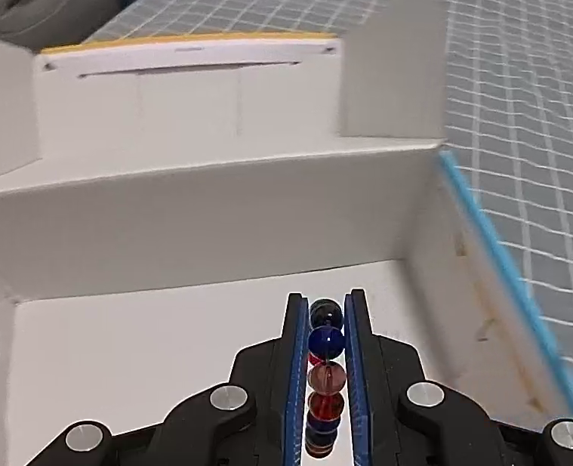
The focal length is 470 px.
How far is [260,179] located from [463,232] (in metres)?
0.128

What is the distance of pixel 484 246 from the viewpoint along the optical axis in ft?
0.805

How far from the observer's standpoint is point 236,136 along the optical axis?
18.97 inches

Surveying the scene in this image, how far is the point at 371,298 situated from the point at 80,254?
0.711 ft

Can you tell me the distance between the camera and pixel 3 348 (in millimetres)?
292

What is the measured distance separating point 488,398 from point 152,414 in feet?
0.707

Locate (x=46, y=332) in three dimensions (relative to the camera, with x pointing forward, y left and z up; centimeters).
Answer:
(31.6, 18.3, -7.8)

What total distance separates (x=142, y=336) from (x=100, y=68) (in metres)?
0.284

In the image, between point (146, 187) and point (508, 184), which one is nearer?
point (146, 187)

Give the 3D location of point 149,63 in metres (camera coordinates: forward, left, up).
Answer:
(0.446, 0.145, 0.173)

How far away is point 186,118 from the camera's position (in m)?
0.469

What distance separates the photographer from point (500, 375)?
0.241 meters

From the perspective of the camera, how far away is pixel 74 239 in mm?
287

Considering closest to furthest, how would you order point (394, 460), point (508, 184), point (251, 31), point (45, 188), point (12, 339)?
point (394, 460)
point (45, 188)
point (12, 339)
point (508, 184)
point (251, 31)

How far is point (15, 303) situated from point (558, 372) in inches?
14.69

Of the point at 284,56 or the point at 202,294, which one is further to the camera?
the point at 284,56

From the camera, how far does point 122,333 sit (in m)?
0.322

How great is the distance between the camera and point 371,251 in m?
0.360

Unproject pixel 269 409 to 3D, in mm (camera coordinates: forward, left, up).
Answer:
(80, 3, -32)

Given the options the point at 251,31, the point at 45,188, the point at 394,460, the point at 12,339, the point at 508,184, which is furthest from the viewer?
the point at 251,31

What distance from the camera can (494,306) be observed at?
24.2 centimetres

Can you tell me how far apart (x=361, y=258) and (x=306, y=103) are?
207 mm

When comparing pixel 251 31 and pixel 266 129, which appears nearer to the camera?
pixel 266 129
